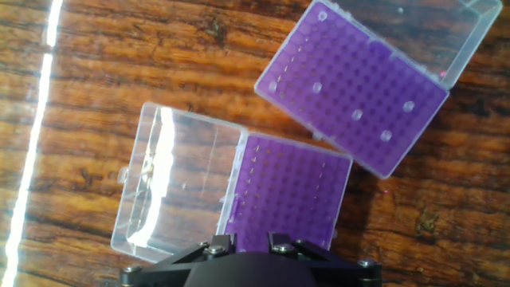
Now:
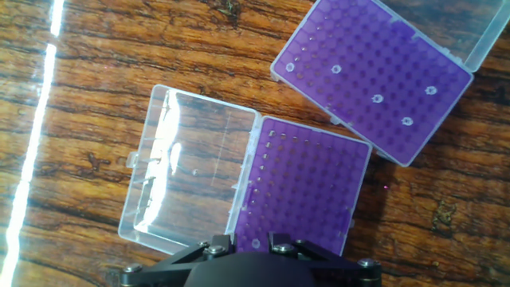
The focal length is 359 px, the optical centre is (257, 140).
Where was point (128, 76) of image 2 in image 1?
[119, 95]
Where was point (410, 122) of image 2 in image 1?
[389, 136]
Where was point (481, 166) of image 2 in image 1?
[462, 175]
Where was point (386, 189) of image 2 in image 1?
[370, 198]
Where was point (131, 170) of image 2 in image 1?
[122, 184]
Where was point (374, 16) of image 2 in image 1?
[353, 37]
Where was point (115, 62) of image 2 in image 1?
[106, 82]
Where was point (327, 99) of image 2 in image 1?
[309, 115]
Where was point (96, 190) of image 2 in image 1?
[90, 204]
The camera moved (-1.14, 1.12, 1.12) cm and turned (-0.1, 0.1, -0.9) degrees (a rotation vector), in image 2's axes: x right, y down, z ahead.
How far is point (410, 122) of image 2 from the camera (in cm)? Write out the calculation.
In image 1: (389, 136)
Lens distortion: small
Corrected for the turn = (389, 136) rotated by (0.1, -0.1, 0.9) degrees = (388, 137)
Disparity in x = 388 - 410 = -22 px
Pixels from centre = 388 - 257 = 131 px
Depth = (focal length × move right - pixels from centre × move ahead) / disparity = (359 × (-1.14) - 131 × 1.12) / (-22) = (-409.26 - 146.72) / (-22) = -555.98 / (-22) = 25.3 cm
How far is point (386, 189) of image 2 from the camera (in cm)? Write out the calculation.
In image 1: (370, 198)
Lens distortion: small
Corrected for the turn = (370, 198) rotated by (0.1, -0.1, 0.9) degrees = (368, 199)
Disparity in x = 368 - 386 = -18 px
Pixels from centre = 368 - 257 = 111 px
Depth = (focal length × move right - pixels from centre × move ahead) / disparity = (359 × (-1.14) - 111 × 1.12) / (-18) = (-409.26 - 124.32) / (-18) = -533.58 / (-18) = 29.6 cm
